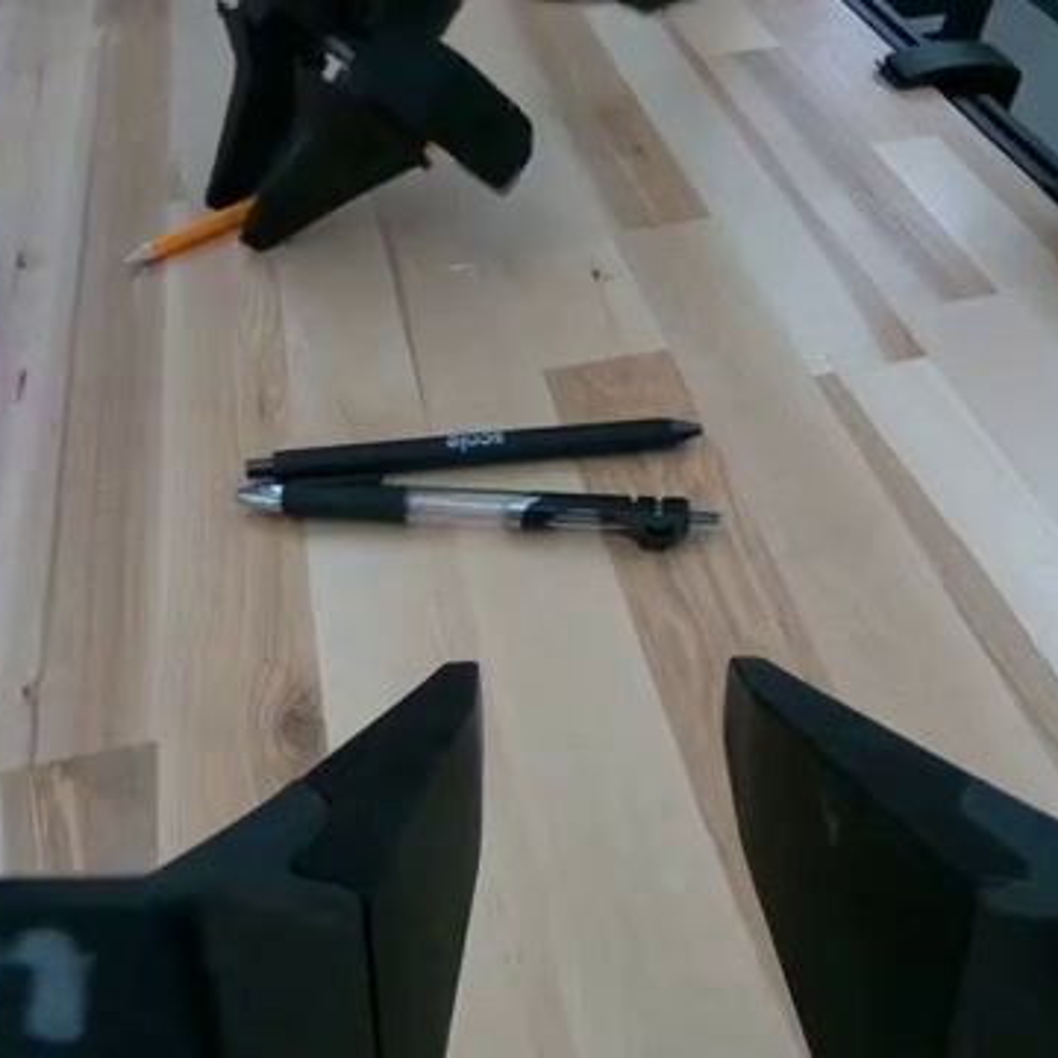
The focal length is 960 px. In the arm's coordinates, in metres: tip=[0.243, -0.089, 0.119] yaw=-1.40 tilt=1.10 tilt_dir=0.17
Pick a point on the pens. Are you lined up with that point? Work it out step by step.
Pens: at (471, 509)
Going straight down, the gripper lands at: (576, 1033)
Error right in the picture ≈ -0.027 m
Error up in the picture ≈ 0.143 m
Picture right, in the arm's axes = (cos(yaw), sin(yaw)) = (cos(-1.40), sin(-1.40)) = (0.170, -0.985)
Picture up, in the arm's axes = (-sin(yaw), cos(yaw)) = (0.985, 0.170)
Move = error right * picture right + error up * picture up = -0.027 * (0.170, -0.985) + 0.143 * (0.985, 0.170) = (0.136, 0.051) m
New position = tip + move = (0.243, -0.089) + (0.136, 0.051) = (0.379, -0.038) m
Length of the move = sqrt(0.136^2 + 0.051^2) = 0.145 m
Lined up (within 0.02 m)? 0.145 >= 0.02, so no
